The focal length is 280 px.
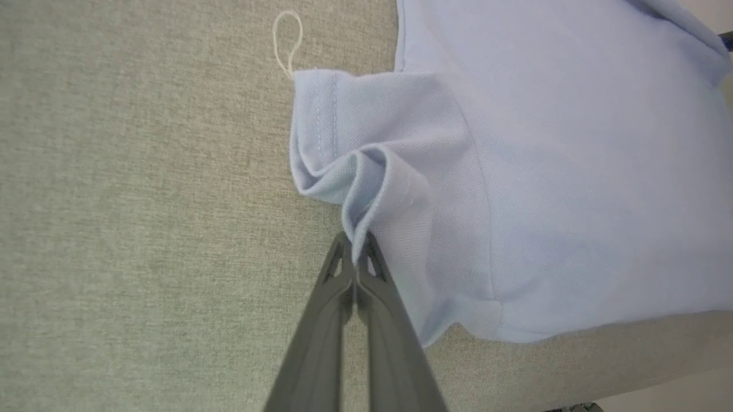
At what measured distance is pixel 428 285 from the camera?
0.459 ft

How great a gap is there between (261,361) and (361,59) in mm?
154

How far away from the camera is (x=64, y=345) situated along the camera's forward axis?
0.338ft

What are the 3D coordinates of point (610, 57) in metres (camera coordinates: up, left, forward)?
(0.100, -0.175, 0.191)

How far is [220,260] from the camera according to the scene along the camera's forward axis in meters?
0.120

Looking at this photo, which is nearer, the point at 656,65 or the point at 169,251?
the point at 169,251

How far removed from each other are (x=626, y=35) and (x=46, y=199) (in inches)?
13.92

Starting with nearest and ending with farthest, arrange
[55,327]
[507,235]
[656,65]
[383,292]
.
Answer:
[383,292] → [55,327] → [507,235] → [656,65]

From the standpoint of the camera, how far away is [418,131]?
141 mm

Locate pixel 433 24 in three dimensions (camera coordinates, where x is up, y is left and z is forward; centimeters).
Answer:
(9.9, -4.0, 15.8)

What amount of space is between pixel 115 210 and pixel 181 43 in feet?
0.254

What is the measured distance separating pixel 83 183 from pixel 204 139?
49 mm

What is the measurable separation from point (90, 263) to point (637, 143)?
0.313 m

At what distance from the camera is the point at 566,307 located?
0.163 metres

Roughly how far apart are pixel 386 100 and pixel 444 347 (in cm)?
13.4

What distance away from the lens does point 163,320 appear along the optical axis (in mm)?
113

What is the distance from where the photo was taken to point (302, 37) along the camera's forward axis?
140mm

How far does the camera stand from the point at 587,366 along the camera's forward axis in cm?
18.9

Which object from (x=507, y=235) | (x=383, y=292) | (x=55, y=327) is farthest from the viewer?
(x=507, y=235)

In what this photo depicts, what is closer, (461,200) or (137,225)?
(137,225)

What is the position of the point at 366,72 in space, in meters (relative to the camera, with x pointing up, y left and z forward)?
(0.066, -0.002, 0.148)

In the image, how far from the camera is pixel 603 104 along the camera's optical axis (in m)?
0.184
